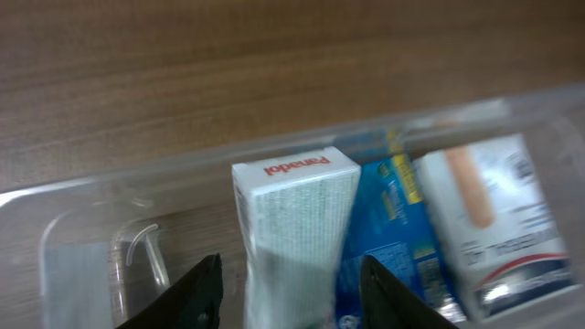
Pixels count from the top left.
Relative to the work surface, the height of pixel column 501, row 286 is 4.9 centimetres.
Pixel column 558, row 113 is 0.0 centimetres above the work surface.
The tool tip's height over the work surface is 12.2 centimetres.
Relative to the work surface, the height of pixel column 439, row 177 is 4.8 centimetres.
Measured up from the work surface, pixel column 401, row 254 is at 4.1 centimetres.
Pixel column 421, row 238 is 4.2 centimetres above the work surface.
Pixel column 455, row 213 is 4.8 centimetres above the work surface.
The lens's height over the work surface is 22.2 centimetres.
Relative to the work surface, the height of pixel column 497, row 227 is 4.9 centimetres.
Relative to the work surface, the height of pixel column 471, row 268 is 4.8 centimetres.
